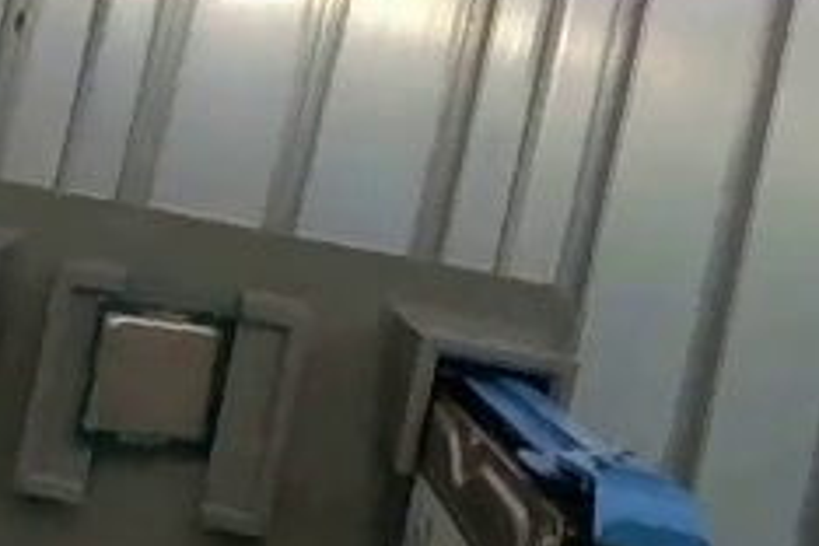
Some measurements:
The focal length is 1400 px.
**Question:** After a pan to centre the small square chip at pixel (155, 376) that stops halfway, on which side of centre does the small square chip at pixel (155, 376) remain, right or left?
**Answer:** left

**Question:** To drag the small square chip at pixel (155, 376) away from the disk, should I pull it rightward in the picture?
**Answer:** no

